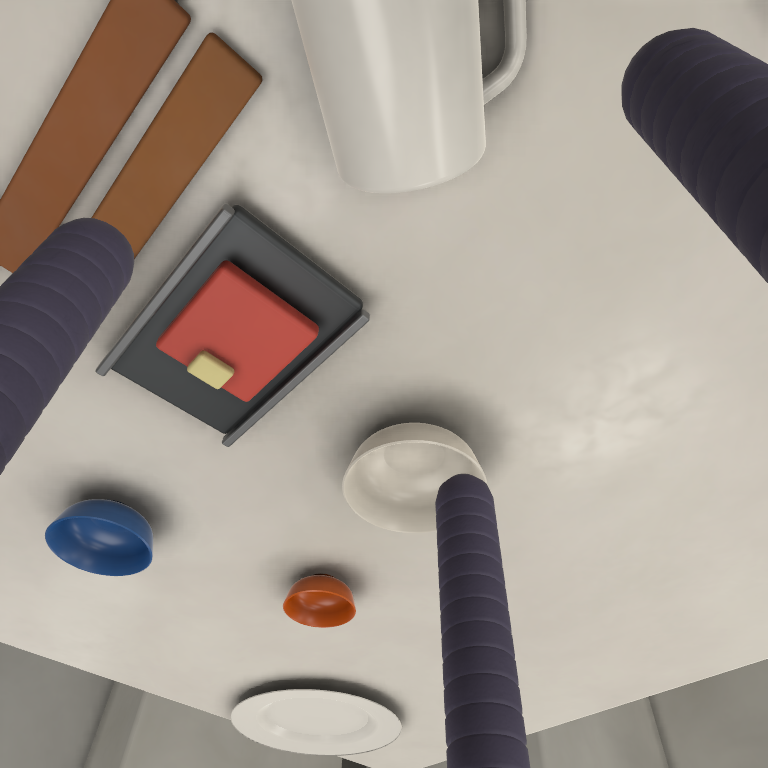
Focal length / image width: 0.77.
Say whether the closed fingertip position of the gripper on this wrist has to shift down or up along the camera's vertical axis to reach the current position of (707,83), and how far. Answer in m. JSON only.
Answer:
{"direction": "up", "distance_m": 0.020}

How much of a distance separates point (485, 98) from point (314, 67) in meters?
0.10

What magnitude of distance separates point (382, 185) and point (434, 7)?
0.256 ft

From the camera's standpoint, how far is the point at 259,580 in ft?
2.24

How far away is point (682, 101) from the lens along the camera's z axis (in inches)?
3.21

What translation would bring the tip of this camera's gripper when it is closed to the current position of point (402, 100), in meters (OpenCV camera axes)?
(0.004, -0.106, 0.125)

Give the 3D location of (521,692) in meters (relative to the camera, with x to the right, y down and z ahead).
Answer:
(0.197, 0.442, 0.856)

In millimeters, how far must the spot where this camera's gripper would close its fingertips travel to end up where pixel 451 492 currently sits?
59

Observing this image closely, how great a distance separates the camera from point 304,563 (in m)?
0.66

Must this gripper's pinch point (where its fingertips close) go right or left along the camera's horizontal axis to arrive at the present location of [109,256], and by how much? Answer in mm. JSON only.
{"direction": "left", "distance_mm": 58}

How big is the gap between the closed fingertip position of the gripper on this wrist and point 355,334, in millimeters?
312

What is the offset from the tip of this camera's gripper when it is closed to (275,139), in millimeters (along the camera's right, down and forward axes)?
(-69, -127, 218)

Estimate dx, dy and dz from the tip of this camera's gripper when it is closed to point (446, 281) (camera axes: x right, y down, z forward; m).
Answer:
(0.040, -0.052, 0.278)

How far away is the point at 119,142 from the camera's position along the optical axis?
362 millimetres

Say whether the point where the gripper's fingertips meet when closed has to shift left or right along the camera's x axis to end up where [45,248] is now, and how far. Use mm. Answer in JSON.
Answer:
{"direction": "left", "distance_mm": 68}

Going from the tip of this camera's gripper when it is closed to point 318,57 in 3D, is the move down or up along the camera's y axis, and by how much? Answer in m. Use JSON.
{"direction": "up", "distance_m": 0.127}

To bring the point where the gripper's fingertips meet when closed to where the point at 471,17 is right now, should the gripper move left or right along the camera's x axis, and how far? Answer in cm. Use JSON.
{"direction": "right", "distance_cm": 3.4}

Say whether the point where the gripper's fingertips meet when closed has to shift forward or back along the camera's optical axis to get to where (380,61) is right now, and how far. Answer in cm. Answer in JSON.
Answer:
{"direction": "forward", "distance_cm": 11.4}

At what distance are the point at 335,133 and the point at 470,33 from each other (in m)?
0.07

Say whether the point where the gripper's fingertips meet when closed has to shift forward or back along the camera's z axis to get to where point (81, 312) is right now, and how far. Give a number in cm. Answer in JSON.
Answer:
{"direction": "back", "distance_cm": 3.2}
